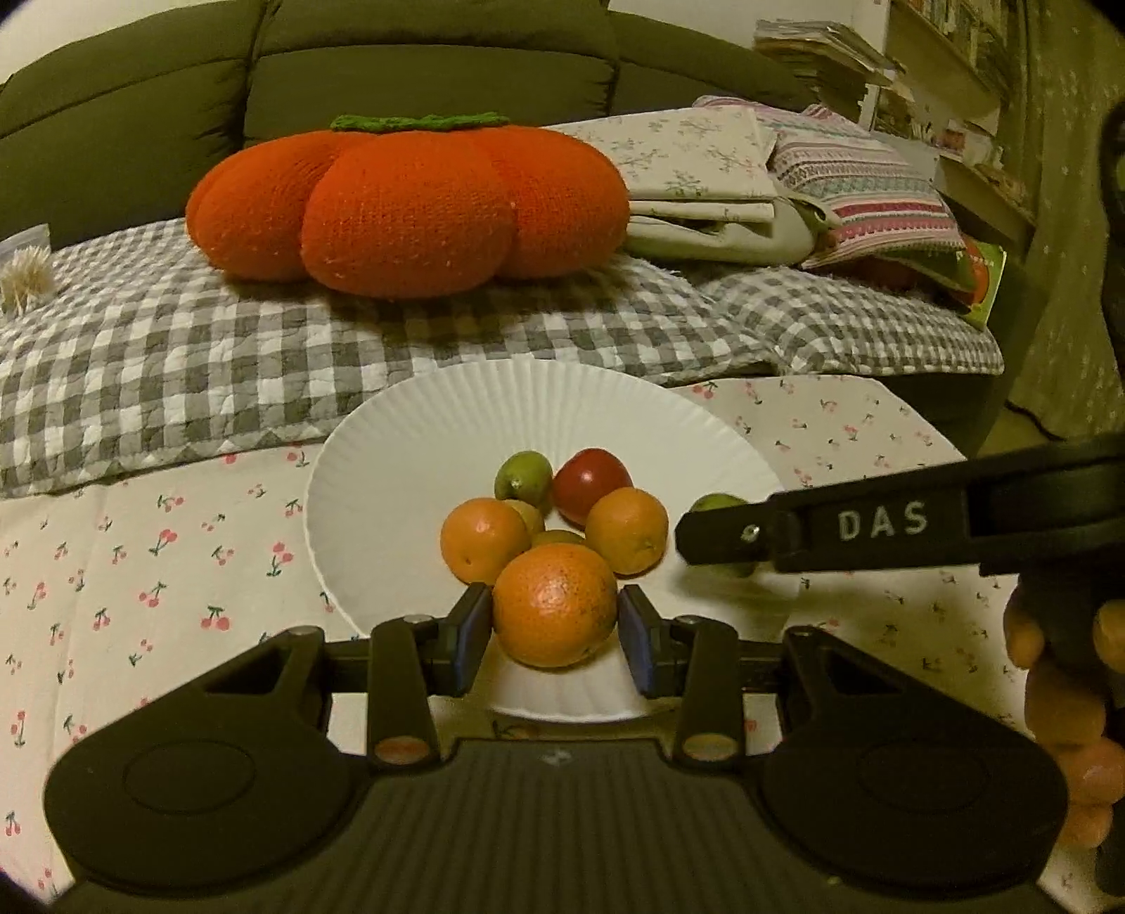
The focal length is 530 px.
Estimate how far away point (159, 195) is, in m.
0.503
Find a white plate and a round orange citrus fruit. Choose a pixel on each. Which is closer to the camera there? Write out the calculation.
White plate: pixel (427, 446), depth ≈ 24.7 cm
Round orange citrus fruit: pixel (626, 525), depth ≈ 20.7 cm
Depths: 20.7 < 24.7
Closer to the camera: round orange citrus fruit
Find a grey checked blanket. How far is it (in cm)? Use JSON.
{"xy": [154, 363], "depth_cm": 23.8}
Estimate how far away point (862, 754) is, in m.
0.052
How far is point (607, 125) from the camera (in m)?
0.577
